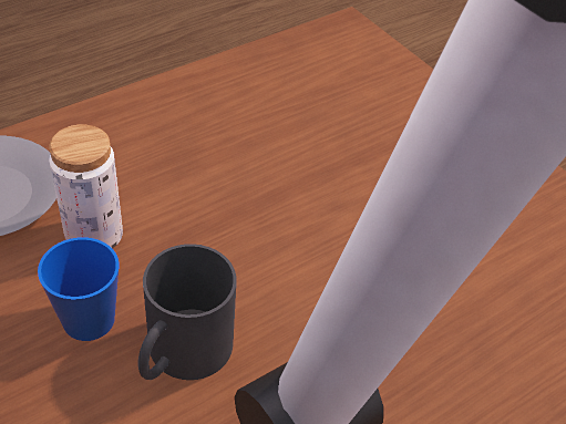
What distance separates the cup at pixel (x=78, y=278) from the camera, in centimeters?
about 77.6cm

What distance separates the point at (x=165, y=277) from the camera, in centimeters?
about 74.3cm

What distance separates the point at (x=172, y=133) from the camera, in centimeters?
about 99.2cm

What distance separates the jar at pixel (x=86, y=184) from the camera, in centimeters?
about 75.9cm

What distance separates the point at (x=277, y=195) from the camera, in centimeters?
about 93.0cm

